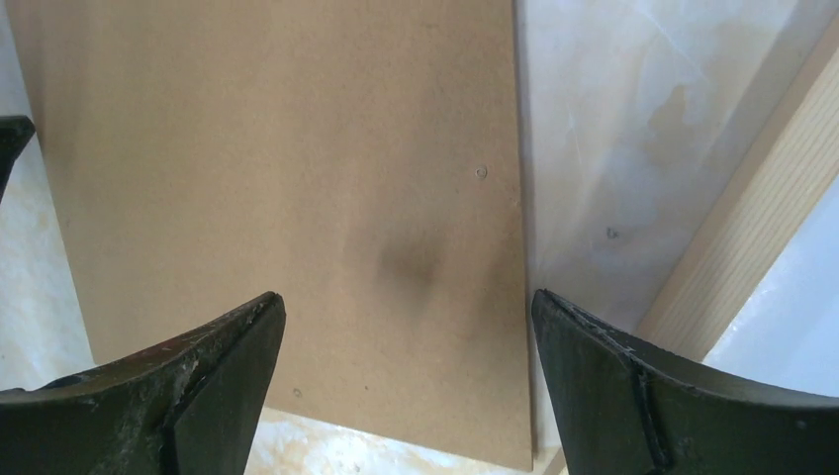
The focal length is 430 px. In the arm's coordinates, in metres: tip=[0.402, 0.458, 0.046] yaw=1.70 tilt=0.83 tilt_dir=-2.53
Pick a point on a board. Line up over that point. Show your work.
Board: at (278, 136)
Spot straight below the gripper: (434, 284)
Error right in the image ~ -0.072 m
Error up in the image ~ 0.059 m
Image right, in the arm's axes = (cos(yaw), sin(yaw)) = (cos(1.70), sin(1.70)) = (-0.129, 0.992)
Image up, in the arm's axes = (-sin(yaw), cos(yaw)) = (-0.992, -0.129)
Move = error right * image right + error up * image up = -0.072 * (-0.129, 0.992) + 0.059 * (-0.992, -0.129) = (-0.049, -0.079) m
Target = tip + move = (0.402, 0.458) + (-0.049, -0.079) = (0.353, 0.379) m
Length of the move = sqrt((-0.049)**2 + (-0.079)**2) = 0.093 m
Already lined up (within 0.02 m)? 0.093 >= 0.02, so no
